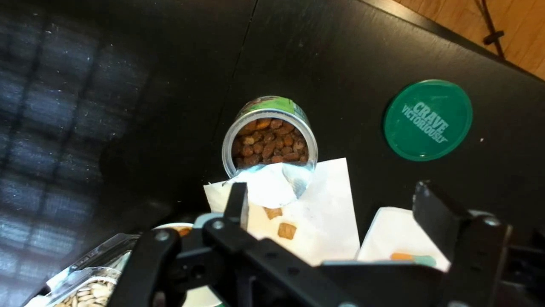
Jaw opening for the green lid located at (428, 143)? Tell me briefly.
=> Best guess: 3.5 inches.
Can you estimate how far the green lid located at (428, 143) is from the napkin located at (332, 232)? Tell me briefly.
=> Just about 5.9 inches.
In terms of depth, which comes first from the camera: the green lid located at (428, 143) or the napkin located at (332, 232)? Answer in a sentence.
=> The green lid is in front.
